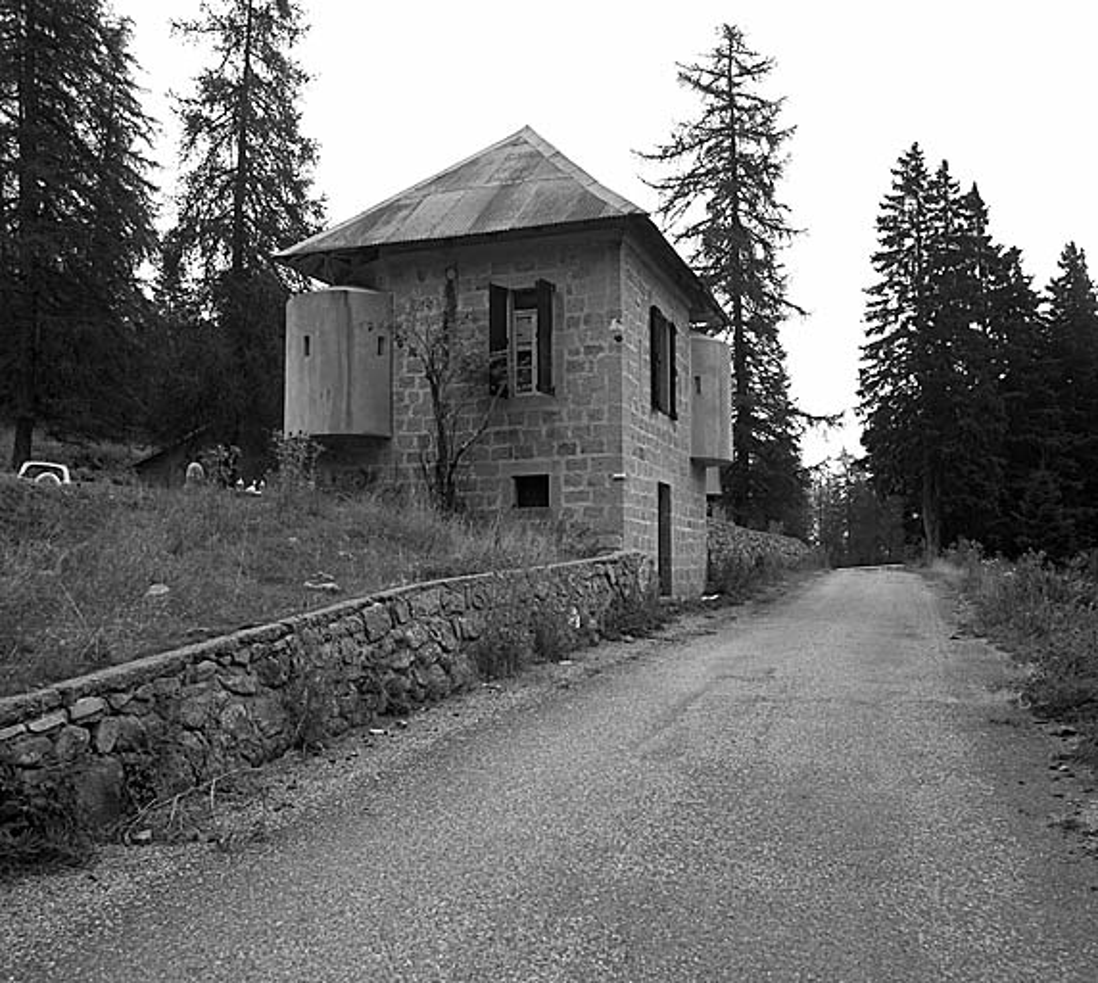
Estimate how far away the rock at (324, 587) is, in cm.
830.5
